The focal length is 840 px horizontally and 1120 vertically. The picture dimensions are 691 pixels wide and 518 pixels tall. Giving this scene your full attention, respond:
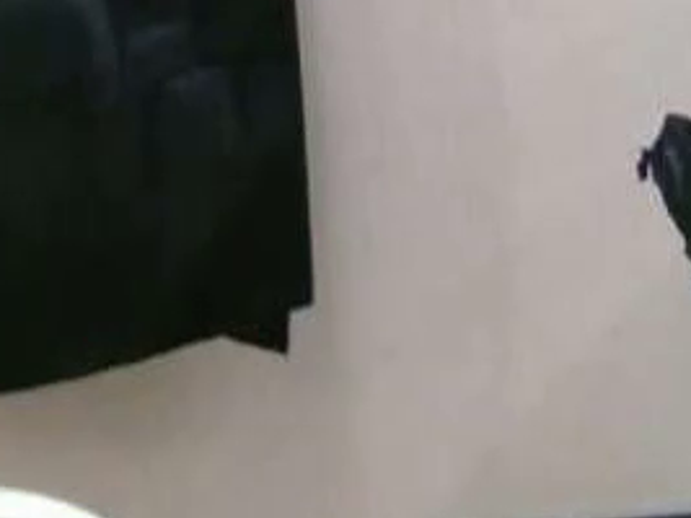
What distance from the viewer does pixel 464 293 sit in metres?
0.55

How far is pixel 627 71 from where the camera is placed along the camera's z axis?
502 mm

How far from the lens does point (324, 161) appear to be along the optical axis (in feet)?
1.64

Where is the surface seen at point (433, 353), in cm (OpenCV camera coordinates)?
(5.2, 4.3, 55.8)

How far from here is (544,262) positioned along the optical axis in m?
0.54

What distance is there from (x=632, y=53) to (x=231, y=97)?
23.5 centimetres

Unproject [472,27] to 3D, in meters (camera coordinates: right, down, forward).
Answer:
(0.069, -0.098, 0.480)

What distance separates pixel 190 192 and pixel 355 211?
0.12 meters

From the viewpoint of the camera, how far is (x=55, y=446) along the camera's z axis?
556 mm

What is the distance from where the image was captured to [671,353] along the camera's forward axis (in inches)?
22.77

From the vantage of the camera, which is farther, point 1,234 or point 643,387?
point 643,387

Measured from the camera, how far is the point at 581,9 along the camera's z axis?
1.590 feet

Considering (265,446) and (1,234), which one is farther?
(265,446)

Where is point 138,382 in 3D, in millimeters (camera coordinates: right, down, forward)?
(-136, 59, 542)

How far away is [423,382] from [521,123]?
14.2 centimetres

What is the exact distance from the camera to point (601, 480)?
0.61m

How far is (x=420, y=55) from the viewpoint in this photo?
0.48 m

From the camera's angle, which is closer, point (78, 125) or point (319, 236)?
point (78, 125)

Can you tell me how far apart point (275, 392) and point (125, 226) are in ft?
0.54

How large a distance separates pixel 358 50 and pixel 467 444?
221 mm
